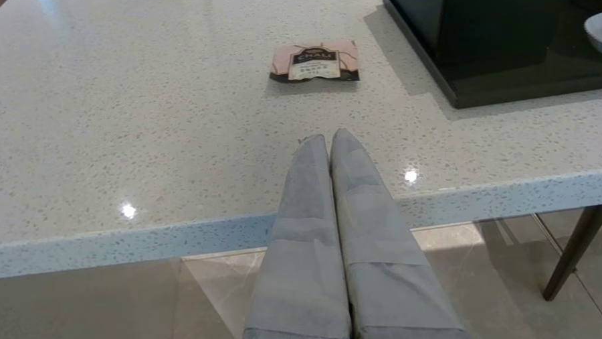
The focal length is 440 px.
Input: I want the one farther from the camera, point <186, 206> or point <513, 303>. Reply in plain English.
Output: Point <513, 303> is more distant.
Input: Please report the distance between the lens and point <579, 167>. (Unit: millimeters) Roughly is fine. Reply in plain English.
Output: 325 mm, roughly.
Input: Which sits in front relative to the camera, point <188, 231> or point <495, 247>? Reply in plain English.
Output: Closer: point <188, 231>
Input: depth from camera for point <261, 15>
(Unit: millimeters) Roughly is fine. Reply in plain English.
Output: 560 mm, roughly.
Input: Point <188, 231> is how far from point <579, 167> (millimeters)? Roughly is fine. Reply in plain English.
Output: It's about 290 mm.
